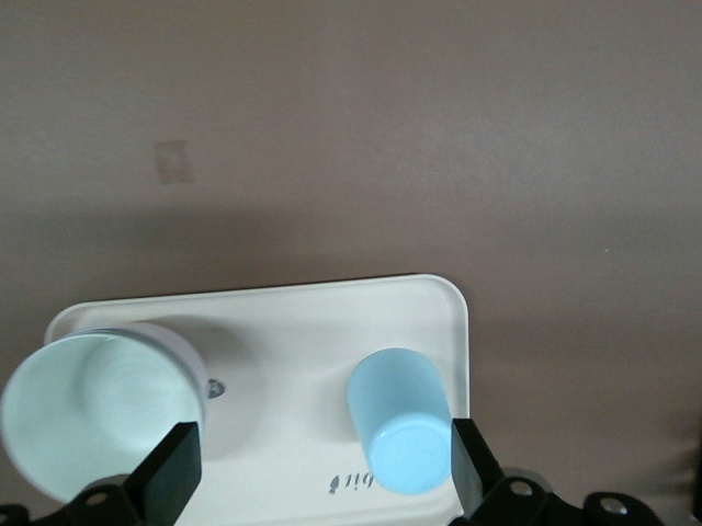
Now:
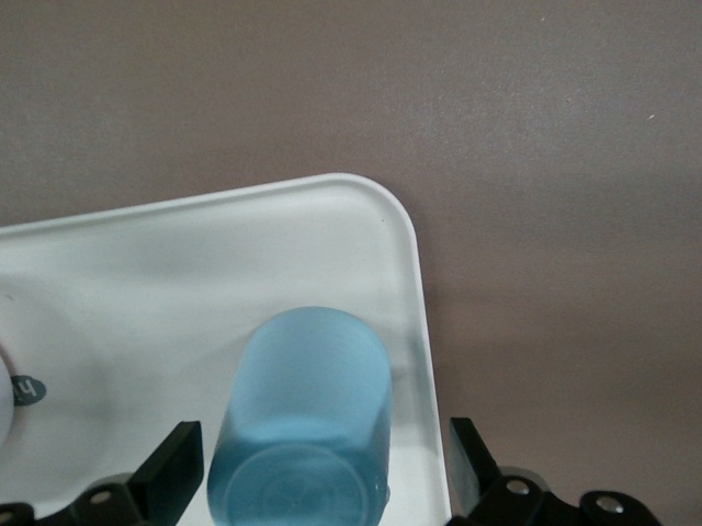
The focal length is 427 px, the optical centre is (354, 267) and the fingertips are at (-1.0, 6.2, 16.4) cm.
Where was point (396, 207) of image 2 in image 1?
[457, 293]
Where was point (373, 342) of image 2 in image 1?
[436, 372]
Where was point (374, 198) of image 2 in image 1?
[444, 287]
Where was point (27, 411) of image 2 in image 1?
[212, 401]
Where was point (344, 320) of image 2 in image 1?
[419, 357]
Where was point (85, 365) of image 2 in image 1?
[252, 374]
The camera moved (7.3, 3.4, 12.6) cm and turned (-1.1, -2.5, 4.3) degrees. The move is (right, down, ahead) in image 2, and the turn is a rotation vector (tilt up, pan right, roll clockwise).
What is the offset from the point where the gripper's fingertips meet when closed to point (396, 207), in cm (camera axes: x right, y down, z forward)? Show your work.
In image 1: (457, 293)
Lens distortion: small
With the camera's turn undone = (457, 293) rotated by (1.1, 2.5, -4.3) degrees = (478, 276)
Disparity in x = 478 - 396 = 82 px
Pixels from centre = 478 - 354 = 124 px
Depth = (focal length × move right - pixels from centre × move ahead) / disparity = (427 × 7.3 - 124 × 12.6) / 82 = (3117.1 - 1562.4) / 82 = 1554.7 / 82 = 19.0 cm
Right of the camera = (x - centre x) × depth / focal length = (396 - 354) × 19.0 / 427 = 1.9 cm
Down from the camera = (y - centre y) × depth / focal length = (207 - 267) × 19.0 / 427 = -2.7 cm
From the fingertips = (right, down, depth) - fingertips = (1.9, -2.7, 19.0) - (-1.0, 6.2, 16.4) = (2.9, -8.9, 2.6) cm
Between the fingers? no
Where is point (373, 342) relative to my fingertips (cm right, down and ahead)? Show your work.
In image 1: (436, 372)
Lens distortion: small
With the camera's turn undone = (436, 372) rotated by (1.1, 2.5, -4.3) degrees = (462, 357)
Disparity in x = 462 - 373 = 89 px
Pixels from centre = 462 - 354 = 108 px
Depth = (focal length × move right - pixels from centre × move ahead) / disparity = (427 × 7.3 - 108 × 12.6) / 89 = (3117.1 - 1360.8) / 89 = 1756.3 / 89 = 19.7 cm
Right of the camera = (x - centre x) × depth / focal length = (373 - 354) × 19.7 / 427 = 0.9 cm
Down from the camera = (y - centre y) × depth / focal length = (342 - 267) × 19.7 / 427 = 3.5 cm
From the fingertips = (right, down, depth) - fingertips = (0.9, 3.5, 19.7) - (-1.0, 6.2, 16.4) = (1.9, -2.7, 3.3) cm
Between the fingers? no
